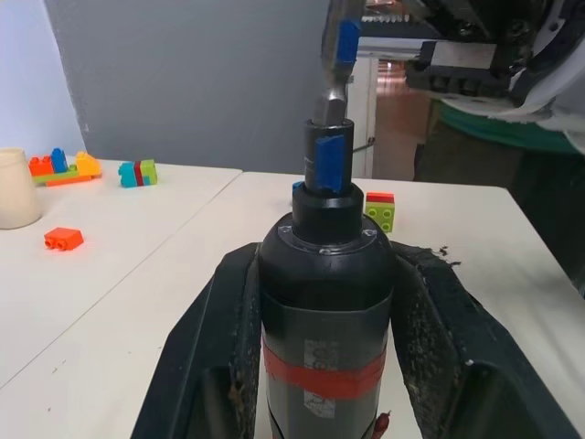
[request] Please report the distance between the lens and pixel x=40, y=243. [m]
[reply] 0.404m from the camera.
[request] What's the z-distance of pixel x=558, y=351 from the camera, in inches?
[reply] Estimated at 9.6in.
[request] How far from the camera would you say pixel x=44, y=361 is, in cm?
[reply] I'd say 25.0cm.
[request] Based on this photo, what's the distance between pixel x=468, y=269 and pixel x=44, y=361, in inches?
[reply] Roughly 13.9in in a straight line.
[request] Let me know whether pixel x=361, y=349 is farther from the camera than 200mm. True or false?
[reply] False
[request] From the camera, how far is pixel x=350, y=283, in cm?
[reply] Somewhere near 7.5cm.
